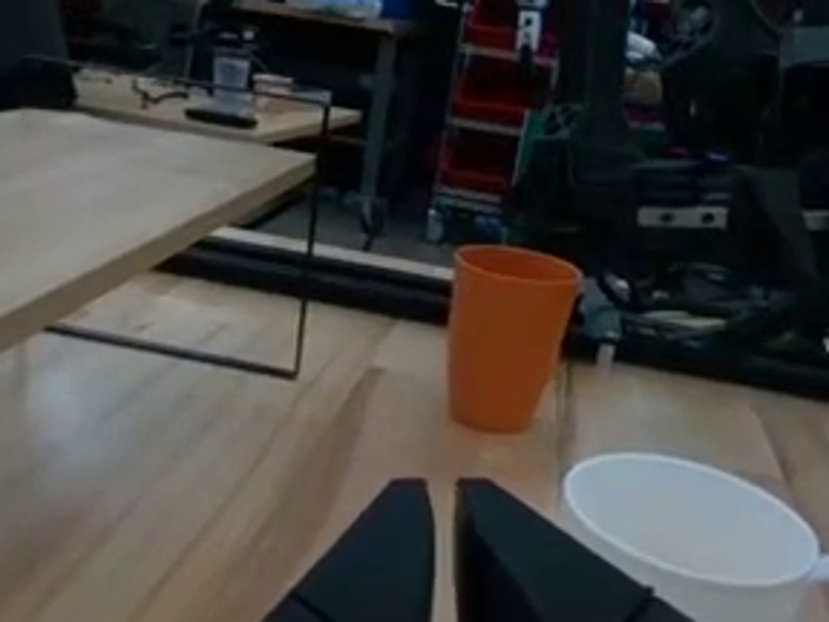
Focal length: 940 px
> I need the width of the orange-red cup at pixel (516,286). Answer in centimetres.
Something like 6.6 centimetres.
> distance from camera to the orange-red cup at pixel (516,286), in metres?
That's 0.543 metres.
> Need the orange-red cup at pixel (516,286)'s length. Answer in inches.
It's about 4.6 inches long.
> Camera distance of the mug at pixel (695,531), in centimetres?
It's about 33.9 centimetres away.
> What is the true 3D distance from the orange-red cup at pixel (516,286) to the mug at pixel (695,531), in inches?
Just about 9.2 inches.
